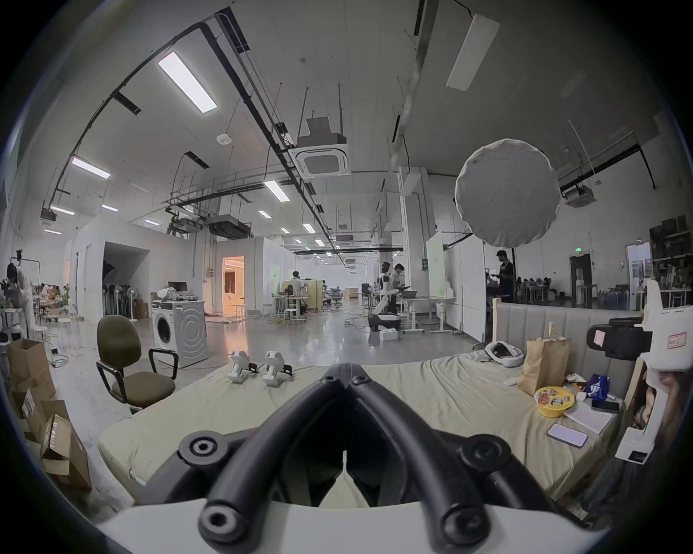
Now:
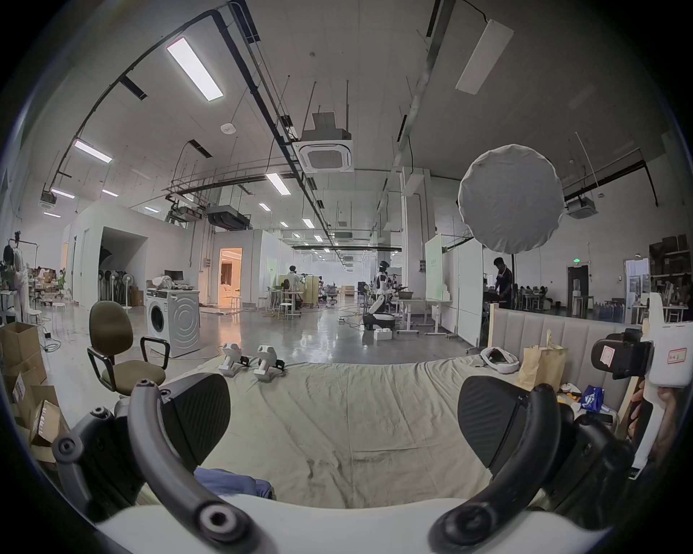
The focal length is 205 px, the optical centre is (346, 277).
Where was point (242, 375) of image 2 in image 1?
[251, 381]
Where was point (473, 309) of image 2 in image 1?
[476, 305]
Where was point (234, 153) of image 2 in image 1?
[231, 162]
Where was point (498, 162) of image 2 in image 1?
[492, 157]
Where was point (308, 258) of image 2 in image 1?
[310, 263]
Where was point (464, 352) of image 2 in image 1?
[470, 348]
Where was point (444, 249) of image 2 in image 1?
[445, 246]
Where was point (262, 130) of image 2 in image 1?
[257, 139]
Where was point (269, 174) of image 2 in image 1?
[267, 182]
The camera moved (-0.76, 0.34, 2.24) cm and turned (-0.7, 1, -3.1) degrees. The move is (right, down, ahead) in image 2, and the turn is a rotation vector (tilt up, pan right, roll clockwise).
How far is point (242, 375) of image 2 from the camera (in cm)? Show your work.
In image 1: (251, 381)
Lens distortion: too large to triangulate
Depth by eye ≈ 96.6 cm
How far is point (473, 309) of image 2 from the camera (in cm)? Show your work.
In image 1: (476, 305)
Lens distortion: too large to triangulate
Depth by eye ≈ 295.1 cm
